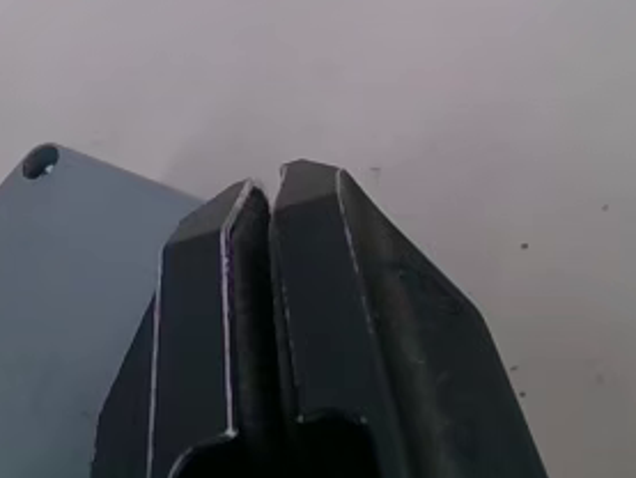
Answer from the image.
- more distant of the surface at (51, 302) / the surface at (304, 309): The surface at (51, 302)
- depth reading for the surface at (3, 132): 0.236 metres
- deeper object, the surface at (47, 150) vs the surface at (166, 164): The surface at (166, 164)
